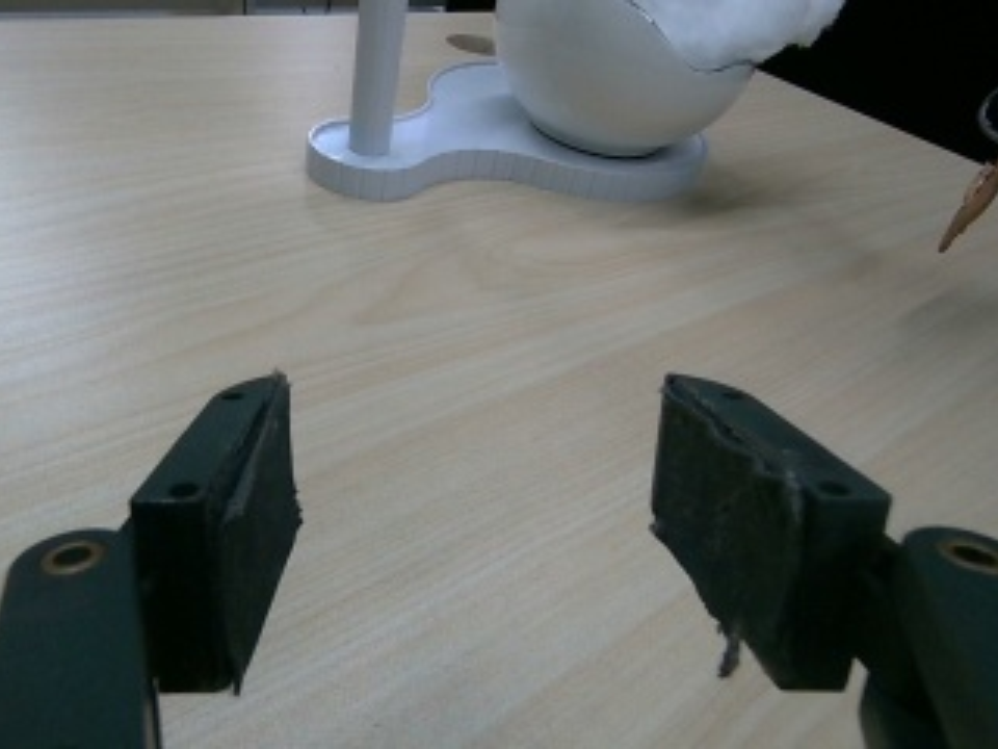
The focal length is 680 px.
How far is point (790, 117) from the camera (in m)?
0.514
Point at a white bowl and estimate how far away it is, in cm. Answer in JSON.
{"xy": [612, 95], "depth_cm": 31.5}
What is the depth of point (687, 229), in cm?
34.0
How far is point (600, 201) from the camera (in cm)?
34.8
